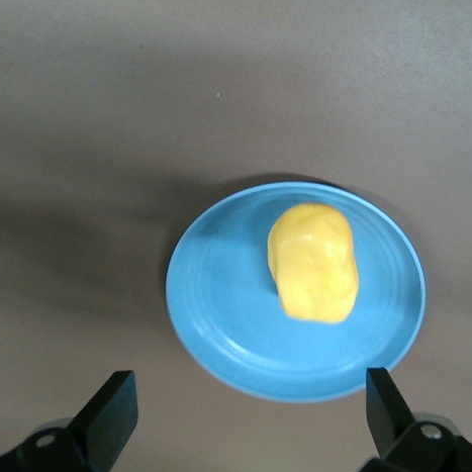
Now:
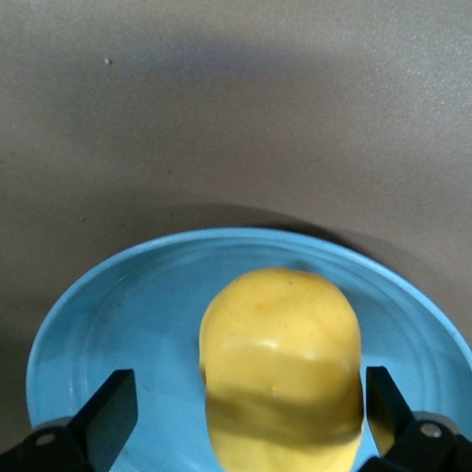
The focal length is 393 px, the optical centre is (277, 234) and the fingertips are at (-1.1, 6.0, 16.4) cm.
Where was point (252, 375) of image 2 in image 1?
[300, 253]
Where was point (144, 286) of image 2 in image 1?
[231, 219]
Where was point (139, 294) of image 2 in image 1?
[229, 224]
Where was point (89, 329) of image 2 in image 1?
[200, 246]
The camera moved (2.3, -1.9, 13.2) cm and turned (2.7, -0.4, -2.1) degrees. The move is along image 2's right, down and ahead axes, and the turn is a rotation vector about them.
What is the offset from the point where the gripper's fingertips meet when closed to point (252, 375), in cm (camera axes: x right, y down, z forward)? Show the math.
In image 1: (300, 253)
Lens distortion: small
Without the rotation = (300, 253) rotated by (-2.7, 0.4, 2.1) degrees = (302, 273)
Shift in y = 273 − 375 = -102 px
Pixels from centre = 273 − 234 = 39 px
Depth = (focal length × move down − pixels from centre × move ahead) ÷ shift = (393 × (-1.9) − 39 × 13.2) ÷ (-102) = (-746.7 − 514.8) ÷ (-102) = -1261.5 ÷ (-102) = 12.4 cm
Right of the camera = (x − centre x) × depth ÷ focal length = (252 − 277) × 12.4 ÷ 393 = -0.8 cm
Down from the camera = (y − centre y) × depth ÷ focal length = (375 − 234) × 12.4 ÷ 393 = 4.4 cm
Offset = (right, down, depth) − fingertips = (-0.8, 4.4, 12.4) − (-1.1, 6.0, 16.4) = (0.3, -1.6, -4.0) cm
Would the fingertips close on that exact spot? no
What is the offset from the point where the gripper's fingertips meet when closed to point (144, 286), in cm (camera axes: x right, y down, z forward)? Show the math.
In image 1: (231, 219)
Lens distortion: small
Without the rotation = (231, 219) rotated by (-2.7, 0.4, 2.1) degrees = (234, 236)
Shift in x = 234 − 144 = 90 px
Pixels from centre = 234 − 277 = -43 px
Depth = (focal length × move right − pixels from centre × move ahead) ÷ shift = (393 × 2.3 − (-43) × 13.2) ÷ 90 = (903.9 − (-567.6)) ÷ 90 = 1471.5 ÷ 90 = 16.4 cm
Right of the camera = (x − centre x) × depth ÷ focal length = (144 − 277) × 16.4 ÷ 393 = -5.6 cm
Down from the camera = (y − centre y) × depth ÷ focal length = (286 − 234) × 16.4 ÷ 393 = 2.2 cm
Offset = (right, down, depth) − fingertips = (-5.6, 2.2, 16.4) − (-1.1, 6.0, 16.4) = (-4.5, -3.8, 0.0) cm
Would the fingertips close on that exact spot? no
